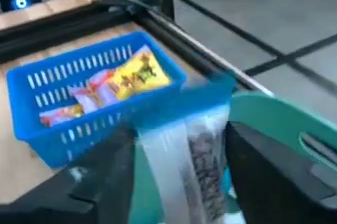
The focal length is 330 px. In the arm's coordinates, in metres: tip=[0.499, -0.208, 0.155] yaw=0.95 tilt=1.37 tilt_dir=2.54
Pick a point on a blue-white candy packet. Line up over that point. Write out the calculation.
Blue-white candy packet: at (197, 174)
Where the gripper would land: (189, 138)
Error right in the image: about 0.002 m
Error up in the image: about -0.007 m
Image right, in the arm's axes = (cos(yaw), sin(yaw)) = (cos(0.95), sin(0.95)) = (0.582, 0.813)
Image up, in the arm's axes = (-sin(yaw), cos(yaw)) = (-0.813, 0.582)
Move = error right * image right + error up * image up = 0.002 * (0.582, 0.813) + (-0.007) * (-0.813, 0.582) = (0.007, -0.002) m
Target = tip + move = (0.499, -0.208) + (0.007, -0.002) = (0.506, -0.210) m
Distance to move = sqrt(0.007^2 + (-0.002)^2) = 0.007 m
Lined up before the move (within 0.02 m)? 0.007 < 0.02, so yes
